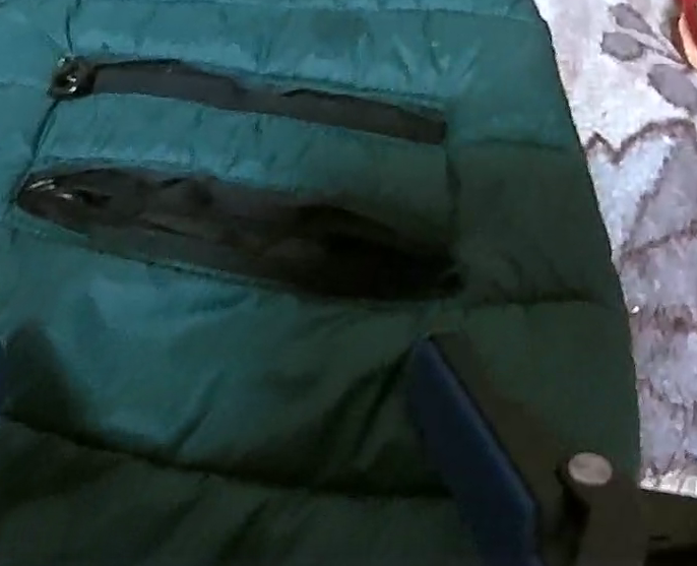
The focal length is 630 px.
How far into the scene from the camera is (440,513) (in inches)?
4.66

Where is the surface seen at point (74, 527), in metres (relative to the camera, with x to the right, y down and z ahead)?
(-0.051, 0.052, 0.110)

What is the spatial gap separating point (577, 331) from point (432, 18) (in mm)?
104

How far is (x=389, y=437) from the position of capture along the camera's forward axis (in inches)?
4.88

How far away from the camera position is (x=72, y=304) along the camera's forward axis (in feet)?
0.42

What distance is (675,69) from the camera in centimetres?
23.0

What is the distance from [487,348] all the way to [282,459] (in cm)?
4.9

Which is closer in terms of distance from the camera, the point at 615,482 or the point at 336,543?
the point at 615,482

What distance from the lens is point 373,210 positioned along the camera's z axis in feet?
0.49

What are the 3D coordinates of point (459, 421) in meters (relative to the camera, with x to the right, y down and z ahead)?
(0.019, 0.023, 0.100)

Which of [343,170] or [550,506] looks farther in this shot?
[343,170]

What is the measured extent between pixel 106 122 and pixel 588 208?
0.13 meters

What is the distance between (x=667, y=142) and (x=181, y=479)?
196mm

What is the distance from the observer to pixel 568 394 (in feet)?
0.43

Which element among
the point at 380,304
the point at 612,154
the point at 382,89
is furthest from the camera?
the point at 612,154

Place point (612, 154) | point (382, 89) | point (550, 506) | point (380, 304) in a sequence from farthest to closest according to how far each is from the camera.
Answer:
point (612, 154), point (382, 89), point (380, 304), point (550, 506)

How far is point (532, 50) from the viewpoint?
17.6 centimetres

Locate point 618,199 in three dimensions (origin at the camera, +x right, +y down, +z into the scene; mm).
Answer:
(92, -24, 195)

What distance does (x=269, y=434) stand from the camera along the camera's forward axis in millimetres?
122

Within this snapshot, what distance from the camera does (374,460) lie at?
0.400ft

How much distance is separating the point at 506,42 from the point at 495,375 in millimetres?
103

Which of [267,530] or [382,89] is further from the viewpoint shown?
[382,89]

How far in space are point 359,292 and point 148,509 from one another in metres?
0.06
